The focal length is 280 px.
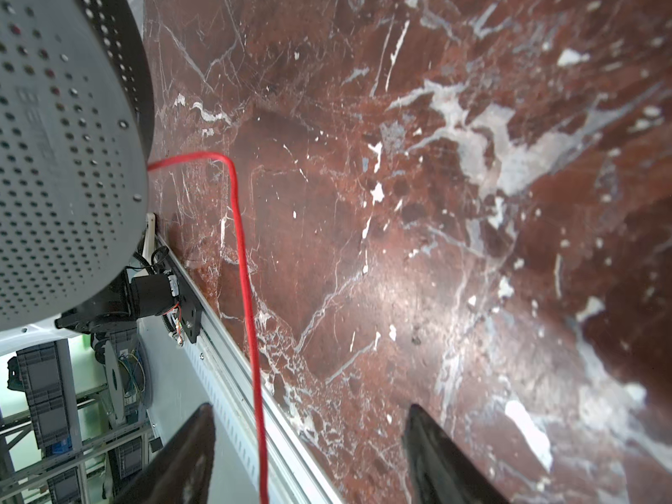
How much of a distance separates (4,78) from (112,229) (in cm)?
5.8

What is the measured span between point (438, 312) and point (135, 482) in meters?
0.145

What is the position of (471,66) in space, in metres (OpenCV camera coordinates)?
(0.062, -0.081, 0.141)

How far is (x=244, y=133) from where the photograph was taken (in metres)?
0.282

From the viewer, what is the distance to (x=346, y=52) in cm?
18.7

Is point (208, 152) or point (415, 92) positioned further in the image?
point (208, 152)

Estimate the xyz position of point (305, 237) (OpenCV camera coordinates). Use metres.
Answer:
(-0.026, -0.011, 0.231)

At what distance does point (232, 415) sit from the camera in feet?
1.154

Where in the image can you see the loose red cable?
(245, 279)

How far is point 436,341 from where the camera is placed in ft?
0.539

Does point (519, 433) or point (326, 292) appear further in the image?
point (326, 292)

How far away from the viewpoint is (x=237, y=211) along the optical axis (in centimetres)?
29.1

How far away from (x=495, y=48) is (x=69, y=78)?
0.539ft

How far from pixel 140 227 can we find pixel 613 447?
0.693 ft

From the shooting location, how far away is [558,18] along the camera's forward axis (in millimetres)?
120

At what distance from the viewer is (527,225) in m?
0.132

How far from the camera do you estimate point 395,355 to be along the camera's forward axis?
0.599 feet

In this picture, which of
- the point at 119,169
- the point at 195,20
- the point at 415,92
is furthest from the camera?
the point at 195,20
